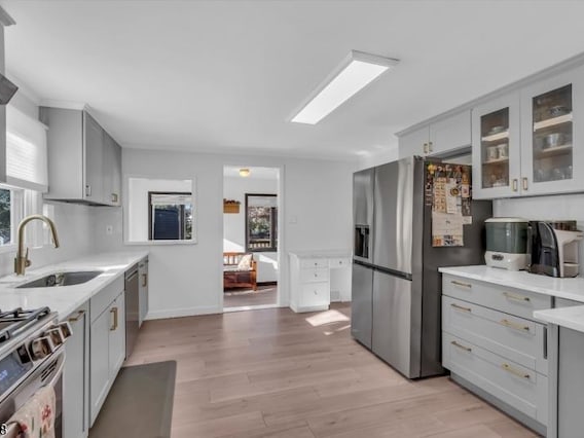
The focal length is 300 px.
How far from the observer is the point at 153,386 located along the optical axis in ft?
7.74

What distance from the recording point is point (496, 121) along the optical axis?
98.5 inches

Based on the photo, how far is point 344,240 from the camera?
195 inches

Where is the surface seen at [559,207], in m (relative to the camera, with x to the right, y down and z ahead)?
(2.00, -0.09, 2.35)

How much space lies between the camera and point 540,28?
5.34 feet

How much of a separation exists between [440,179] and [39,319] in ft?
8.81

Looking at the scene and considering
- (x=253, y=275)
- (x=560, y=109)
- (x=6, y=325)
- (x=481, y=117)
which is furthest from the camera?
(x=253, y=275)

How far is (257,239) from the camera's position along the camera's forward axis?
6.61 metres

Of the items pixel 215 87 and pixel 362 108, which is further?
pixel 362 108

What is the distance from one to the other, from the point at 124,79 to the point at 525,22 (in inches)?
95.9

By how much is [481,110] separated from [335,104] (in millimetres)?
1196

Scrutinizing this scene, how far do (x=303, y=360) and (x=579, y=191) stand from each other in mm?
2442

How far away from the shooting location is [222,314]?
13.9 feet

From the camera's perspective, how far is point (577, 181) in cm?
198

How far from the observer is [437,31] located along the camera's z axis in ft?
5.37

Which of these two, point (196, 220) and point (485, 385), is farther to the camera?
point (196, 220)

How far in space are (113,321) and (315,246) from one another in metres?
3.09

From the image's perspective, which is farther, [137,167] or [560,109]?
[137,167]

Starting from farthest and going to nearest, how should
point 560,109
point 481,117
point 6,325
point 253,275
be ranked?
point 253,275 → point 481,117 → point 560,109 → point 6,325

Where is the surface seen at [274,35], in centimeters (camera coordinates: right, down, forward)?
(-10, -99, 164)

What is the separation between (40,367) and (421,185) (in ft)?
8.29

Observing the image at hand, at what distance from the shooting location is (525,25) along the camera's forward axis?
63.0 inches

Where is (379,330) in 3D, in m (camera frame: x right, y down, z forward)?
(0.82, 1.04, 2.88)
